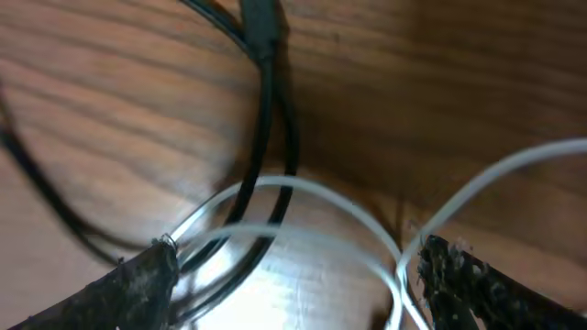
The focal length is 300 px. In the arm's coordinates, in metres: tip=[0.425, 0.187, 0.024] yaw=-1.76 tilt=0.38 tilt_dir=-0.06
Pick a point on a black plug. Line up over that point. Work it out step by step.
Black plug: pixel (261, 27)
Where the gripper would land: (294, 242)
Gap right in the image ≈ -0.012 m
Gap up in the image ≈ 0.086 m
Image right, in the arm's axes = (cos(yaw), sin(yaw)) = (cos(-1.76), sin(-1.76)) = (-0.188, -0.982)
Image up, in the arm's axes = (-sin(yaw), cos(yaw)) = (0.982, -0.188)
Move = gap right · image right + gap up · image up = -0.012 · (-0.188, -0.982) + 0.086 · (0.982, -0.188) = (0.087, -0.004) m
Goal = tip + move = (0.425, 0.187) + (0.087, -0.004) = (0.512, 0.183) m
Distance to move = √(0.087² + (-0.004)²) = 0.087 m
Lined up already (within 0.02 m)? 0.087 ≥ 0.02, so no
